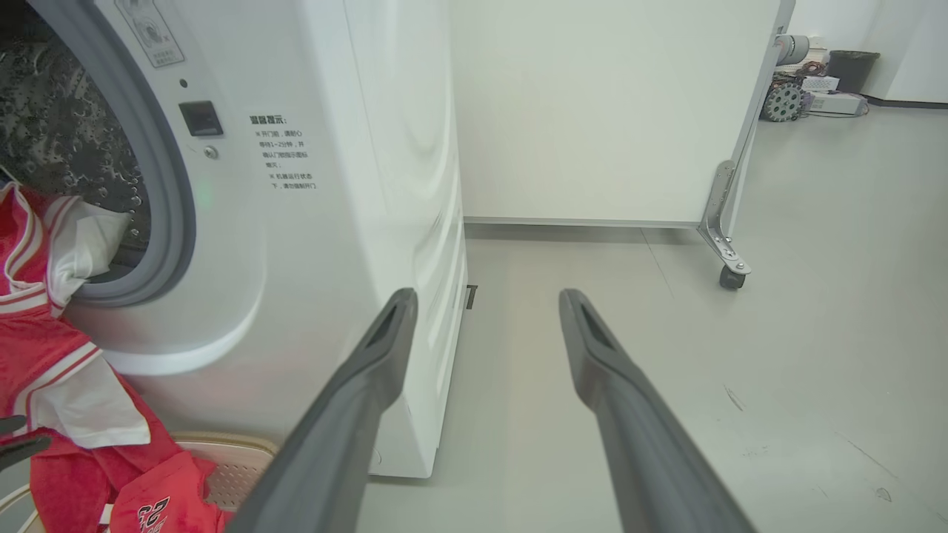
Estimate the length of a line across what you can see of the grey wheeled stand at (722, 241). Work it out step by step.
True span ≈ 25.5 cm
Opposite edges: (714, 178), (729, 289)
Span in the image = √((729 - 714)² + (289 - 178)²) = 112 px
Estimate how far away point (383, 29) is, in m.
0.279
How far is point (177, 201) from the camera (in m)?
0.262
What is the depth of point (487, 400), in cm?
59.5
